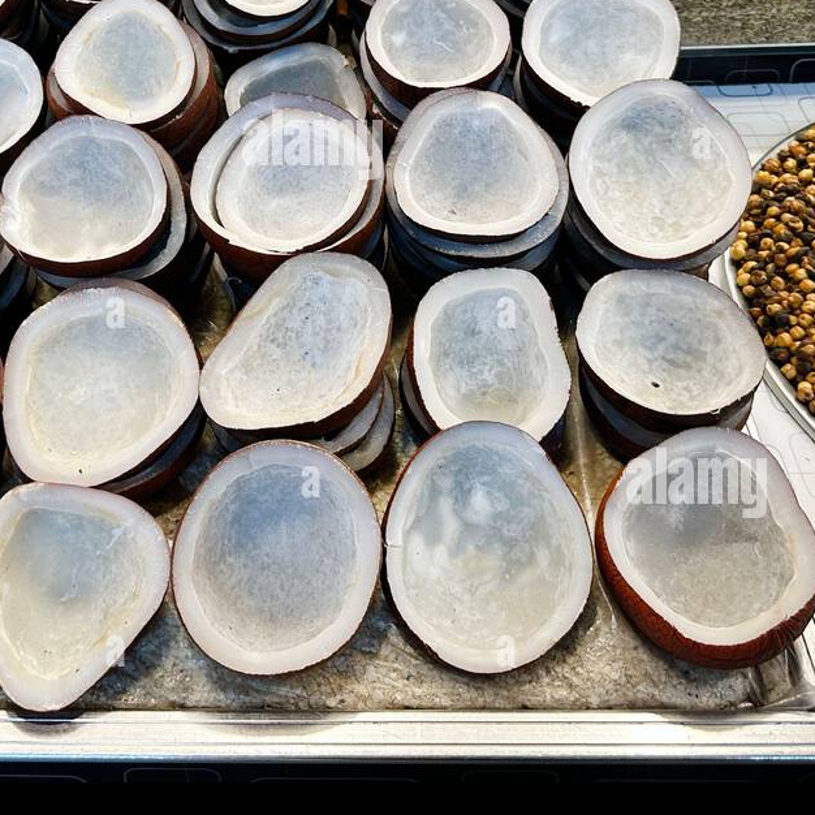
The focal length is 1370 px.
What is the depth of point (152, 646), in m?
0.624
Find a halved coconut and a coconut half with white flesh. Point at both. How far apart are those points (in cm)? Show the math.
Halved coconut: at (711, 550), depth ≈ 62.0 cm
Coconut half with white flesh: at (486, 550), depth ≈ 62.1 cm
Difference across the image ≈ 10.2 cm
Depth difference = 62.1 − 62.0 = 0.1 cm
Distance = √(difference across the image² + depth difference²) = √(10.2² + 0.1²) = 10.2 cm
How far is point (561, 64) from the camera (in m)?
0.743
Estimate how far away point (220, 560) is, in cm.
61.6
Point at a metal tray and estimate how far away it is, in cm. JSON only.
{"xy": [362, 663], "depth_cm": 61.7}
